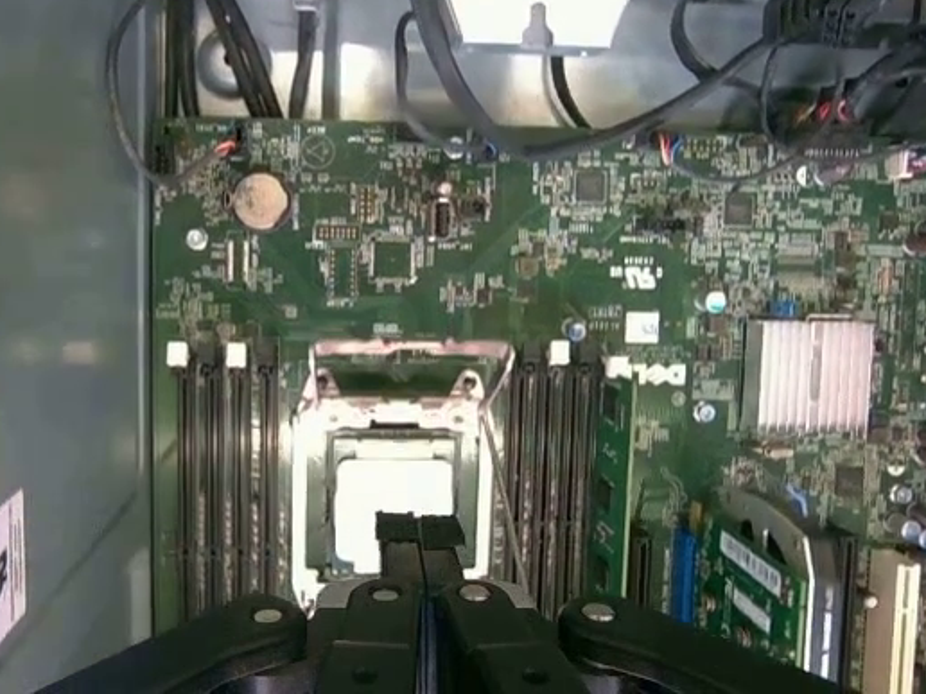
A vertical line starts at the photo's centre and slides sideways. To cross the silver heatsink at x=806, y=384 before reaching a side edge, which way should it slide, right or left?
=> right
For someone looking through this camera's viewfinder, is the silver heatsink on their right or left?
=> right
